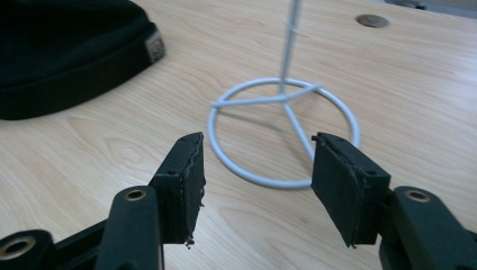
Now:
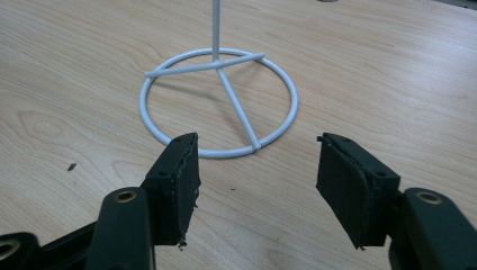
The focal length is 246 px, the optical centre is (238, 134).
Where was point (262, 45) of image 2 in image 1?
[316, 74]
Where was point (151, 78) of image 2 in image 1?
[217, 108]
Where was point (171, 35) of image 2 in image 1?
[229, 65]
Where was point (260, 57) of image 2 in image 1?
[318, 88]
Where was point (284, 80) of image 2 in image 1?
[342, 110]
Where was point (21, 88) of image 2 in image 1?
[105, 116]
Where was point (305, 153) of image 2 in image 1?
hidden
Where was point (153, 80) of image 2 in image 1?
[218, 110]
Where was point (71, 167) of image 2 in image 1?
hidden
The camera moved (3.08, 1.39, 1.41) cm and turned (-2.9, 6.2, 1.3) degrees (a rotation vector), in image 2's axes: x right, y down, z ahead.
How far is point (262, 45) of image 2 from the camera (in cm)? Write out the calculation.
Same point in image 1: (316, 74)
Lens distortion: small
With the camera's turn undone = (316, 74) rotated by (2.9, -6.2, -1.3) degrees = (287, 61)
Parallax in x = 287 - 262 = 25 px
Pixels from centre = 287 - 238 = 49 px
Depth = (focal length * move right - pixels from centre * move ahead) / parallax = (246 * 3.08 - 49 * 1.41) / 25 = (757.68 - 69.09) / 25 = 688.59 / 25 = 27.5 cm
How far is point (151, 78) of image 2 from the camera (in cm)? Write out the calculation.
Same point in image 1: (217, 108)
Lens distortion: small
With the camera's turn undone = (217, 108) rotated by (2.9, -6.2, -1.3) degrees = (189, 96)
Parallax in x = 189 - 151 = 38 px
Pixels from centre = 189 - 238 = -49 px
Depth = (focal length * move right - pixels from centre * move ahead) / parallax = (246 * 3.08 - (-49) * 1.41) / 38 = (757.68 - (-69.09)) / 38 = 826.77 / 38 = 21.8 cm
